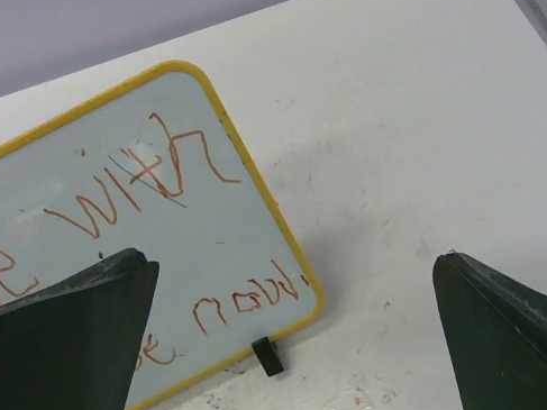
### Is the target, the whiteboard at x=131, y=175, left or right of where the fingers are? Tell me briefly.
To bring the tool in line with the whiteboard at x=131, y=175, nudge it left.

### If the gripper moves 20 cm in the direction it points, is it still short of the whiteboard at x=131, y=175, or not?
no

